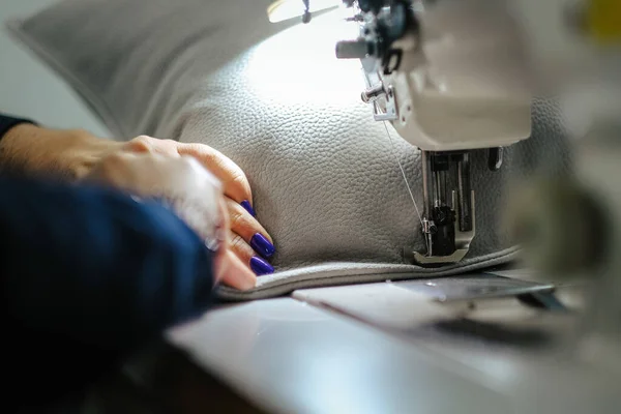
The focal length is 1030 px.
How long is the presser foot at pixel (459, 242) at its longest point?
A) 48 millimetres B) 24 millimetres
A
